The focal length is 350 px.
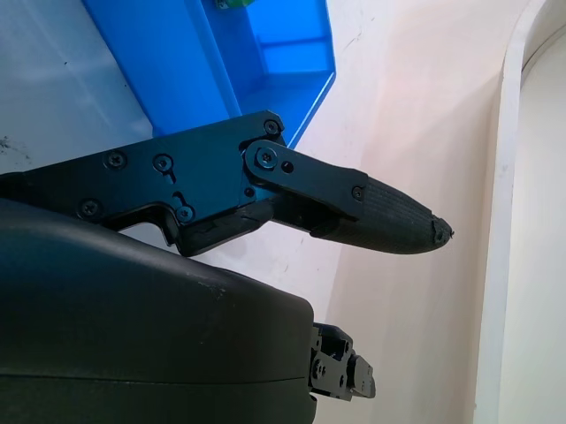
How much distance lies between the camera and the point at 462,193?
0.494 meters

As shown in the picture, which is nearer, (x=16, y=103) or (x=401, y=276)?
(x=16, y=103)

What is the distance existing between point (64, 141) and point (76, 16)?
0.202 ft

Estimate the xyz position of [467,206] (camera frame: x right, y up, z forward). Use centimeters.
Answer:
(24.7, 0.9, 48.3)

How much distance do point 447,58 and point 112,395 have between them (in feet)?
2.259

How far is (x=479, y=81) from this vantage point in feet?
1.848

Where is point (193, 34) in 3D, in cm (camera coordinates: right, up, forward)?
(-4.5, 8.2, 15.8)

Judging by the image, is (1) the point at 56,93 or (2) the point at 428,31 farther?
(2) the point at 428,31

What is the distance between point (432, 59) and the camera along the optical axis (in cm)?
60.6

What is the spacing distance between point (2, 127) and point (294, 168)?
0.139 meters

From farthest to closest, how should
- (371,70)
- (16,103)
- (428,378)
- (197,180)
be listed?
1. (371,70)
2. (428,378)
3. (16,103)
4. (197,180)

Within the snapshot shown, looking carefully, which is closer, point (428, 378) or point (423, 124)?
point (428, 378)

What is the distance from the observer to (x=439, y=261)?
0.456 metres

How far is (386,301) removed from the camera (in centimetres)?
45.6

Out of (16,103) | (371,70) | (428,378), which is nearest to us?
(16,103)

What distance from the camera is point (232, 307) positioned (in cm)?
6.9

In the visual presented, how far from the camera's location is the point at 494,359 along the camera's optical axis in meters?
0.297

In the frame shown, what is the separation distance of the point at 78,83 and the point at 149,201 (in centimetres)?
14.0

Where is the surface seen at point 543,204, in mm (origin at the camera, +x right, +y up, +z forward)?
(366, 12, 498)

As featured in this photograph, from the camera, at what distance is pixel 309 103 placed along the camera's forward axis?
254 mm

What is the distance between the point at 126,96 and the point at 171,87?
1.22 inches

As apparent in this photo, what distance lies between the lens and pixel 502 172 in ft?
1.203

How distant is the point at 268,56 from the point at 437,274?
0.337 metres
